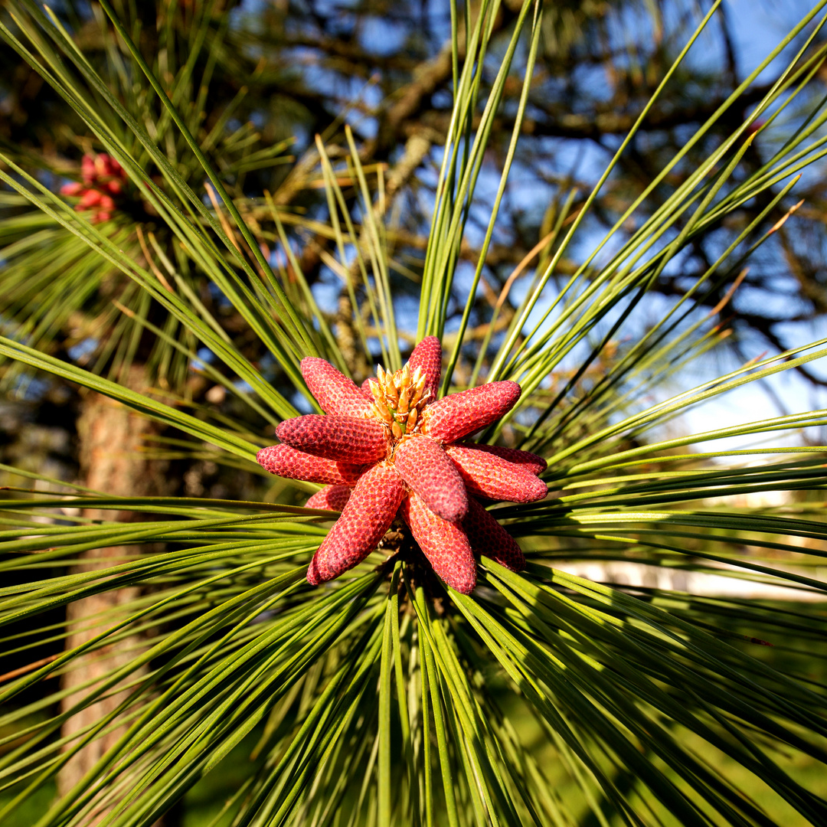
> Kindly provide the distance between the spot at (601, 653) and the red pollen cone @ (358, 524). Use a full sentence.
Going straight from the spot at (601, 653) to the red pollen cone @ (358, 524) covers 5.9 cm.
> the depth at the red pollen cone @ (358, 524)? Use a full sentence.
From the viewpoint of this photo, the red pollen cone @ (358, 524) is 14.8 cm away.
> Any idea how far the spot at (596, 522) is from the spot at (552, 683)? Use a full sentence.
The spot at (552, 683) lies at a distance from the spot at (596, 522) of about 3.9 cm.
